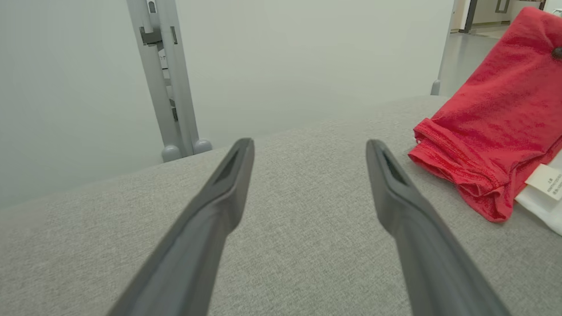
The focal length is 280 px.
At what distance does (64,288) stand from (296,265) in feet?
0.567

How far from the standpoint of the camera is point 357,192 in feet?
0.962

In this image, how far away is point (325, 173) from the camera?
1.070ft

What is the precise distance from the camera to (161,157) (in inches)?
27.08

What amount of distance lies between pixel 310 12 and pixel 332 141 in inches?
17.52

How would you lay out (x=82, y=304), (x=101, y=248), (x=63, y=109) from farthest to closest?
(x=63, y=109) > (x=101, y=248) > (x=82, y=304)

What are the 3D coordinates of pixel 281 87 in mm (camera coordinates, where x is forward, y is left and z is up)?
(741, -2, 189)

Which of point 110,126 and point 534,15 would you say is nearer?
point 534,15

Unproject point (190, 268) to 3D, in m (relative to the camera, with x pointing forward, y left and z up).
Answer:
(0.065, 0.020, -0.024)

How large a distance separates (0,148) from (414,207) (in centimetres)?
71.9

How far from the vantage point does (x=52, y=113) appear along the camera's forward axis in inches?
21.49

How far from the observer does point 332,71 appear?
79.8cm

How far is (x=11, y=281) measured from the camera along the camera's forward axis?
0.744 feet

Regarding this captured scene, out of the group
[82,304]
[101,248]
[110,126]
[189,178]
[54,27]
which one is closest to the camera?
[82,304]

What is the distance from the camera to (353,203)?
28.0 centimetres

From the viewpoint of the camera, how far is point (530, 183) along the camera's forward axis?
10.01 inches

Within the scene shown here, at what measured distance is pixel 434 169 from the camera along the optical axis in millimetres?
301

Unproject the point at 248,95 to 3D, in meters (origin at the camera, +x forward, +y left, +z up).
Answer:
(0.707, 0.082, 0.160)

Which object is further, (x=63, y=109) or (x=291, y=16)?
(x=291, y=16)

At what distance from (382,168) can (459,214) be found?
0.229m

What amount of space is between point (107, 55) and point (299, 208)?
1.664ft

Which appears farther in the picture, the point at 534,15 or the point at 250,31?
the point at 250,31

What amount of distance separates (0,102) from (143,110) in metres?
0.233
